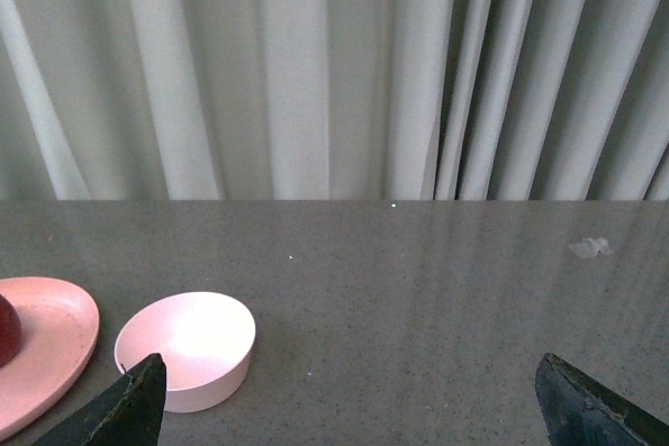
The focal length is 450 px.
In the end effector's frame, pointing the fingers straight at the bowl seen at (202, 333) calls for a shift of 11.9 centimetres to the left and 20.9 centimetres down.
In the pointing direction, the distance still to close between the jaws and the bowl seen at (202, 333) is 27.3 centimetres.
